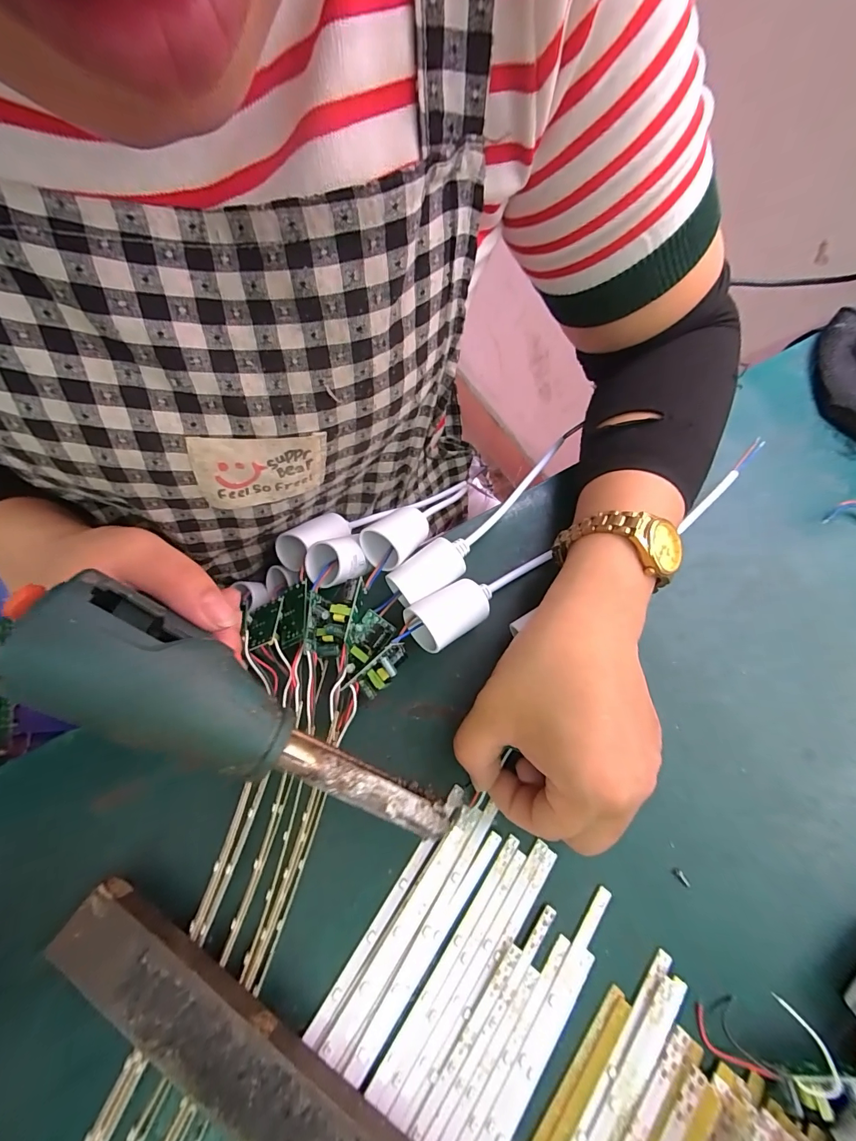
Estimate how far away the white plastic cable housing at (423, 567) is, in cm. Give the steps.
Edges: (392, 592), (468, 545)
Actual span ≈ 5.4 cm
Apparent span = √((468 − 392)² + (592 − 545)²) = 89 px
Focal length ≈ 410 px
Depth = focal length × actual span ÷ apparent span = 410 × 5.4 ÷ 89 = 24.9 cm
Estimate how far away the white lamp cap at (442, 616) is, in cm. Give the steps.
Edges: (412, 637), (490, 592)
Actual span ≈ 5.2 cm
Apparent span = √((490 − 412)² + (637 − 592)²) = 90 px
Depth = focal length × actual span ÷ apparent span = 410 × 5.2 ÷ 90 = 23.7 cm
